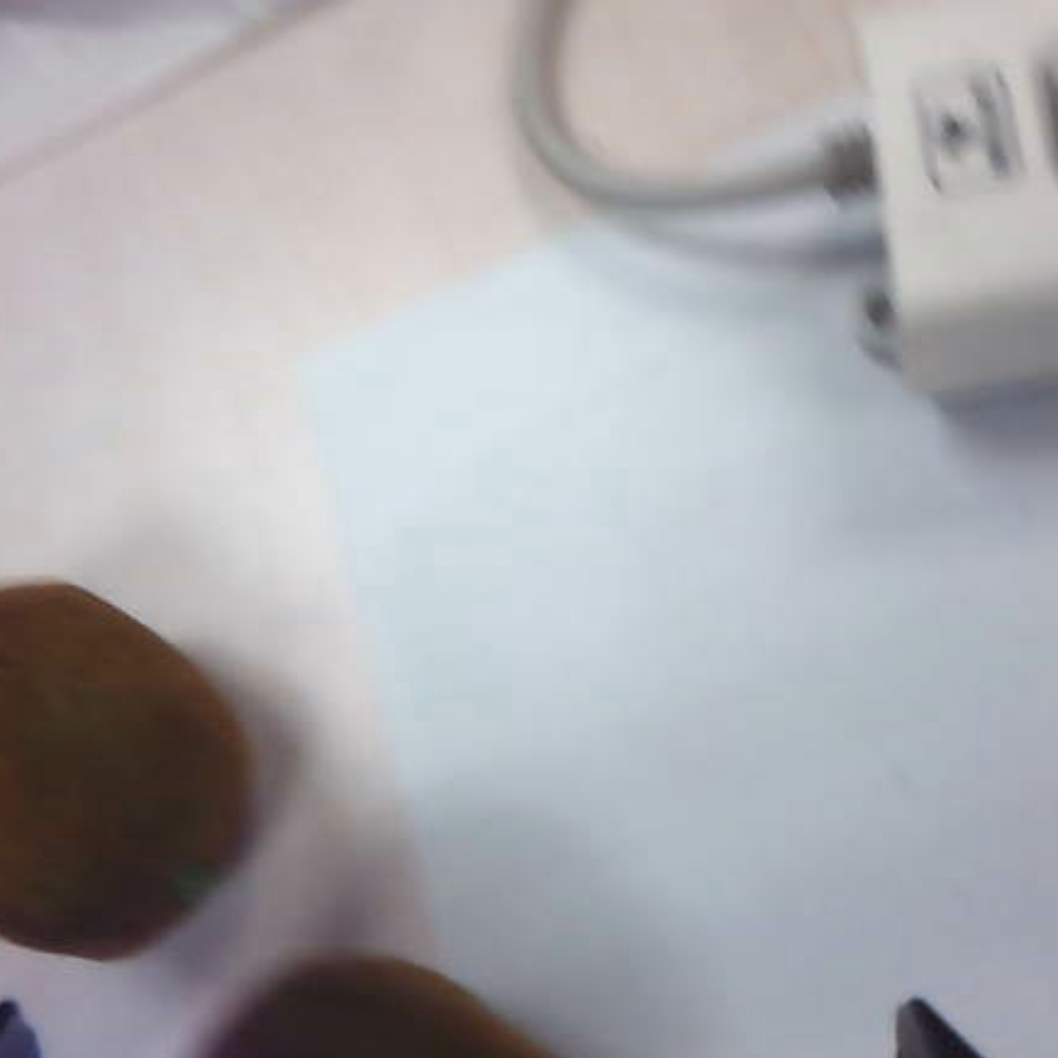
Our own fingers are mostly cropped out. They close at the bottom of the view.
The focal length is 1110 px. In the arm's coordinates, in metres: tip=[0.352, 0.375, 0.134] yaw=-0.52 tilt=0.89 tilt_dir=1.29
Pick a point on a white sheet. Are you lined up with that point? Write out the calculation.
White sheet: pixel (795, 734)
Going straight down, the gripper lands at: (681, 975)
Gap right in the image ≈ 0.022 m
Gap up in the image ≈ 0.039 m
Image right, in the arm's axes = (cos(yaw), sin(yaw)) = (cos(-0.52), sin(-0.52)) = (0.868, -0.497)
Image up, in the arm's axes = (-sin(yaw), cos(yaw)) = (0.497, 0.868)
Move = gap right · image right + gap up · image up = 0.022 · (0.868, -0.497) + 0.039 · (0.497, 0.868) = (0.038, 0.023) m
Target = tip + move = (0.352, 0.375) + (0.038, 0.023) = (0.390, 0.398) m
Length of the move = √(0.038² + 0.023²) = 0.044 m
Lined up (within 0.02 m)? 0.044 ≥ 0.02, so no
